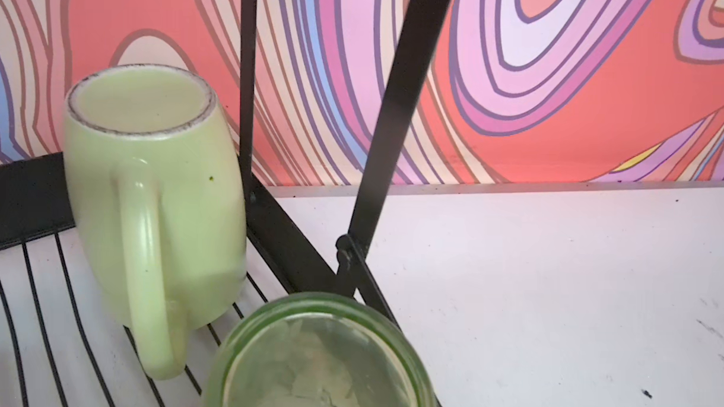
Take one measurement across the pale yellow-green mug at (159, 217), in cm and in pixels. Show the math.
Physical size ≈ 7.1 cm
Edges: (80, 238), (242, 196)
Size in the image = √((242 - 80)² + (238 - 196)²) = 167 px
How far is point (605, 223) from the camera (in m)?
0.374
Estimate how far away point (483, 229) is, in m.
0.344
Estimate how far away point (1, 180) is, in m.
0.217
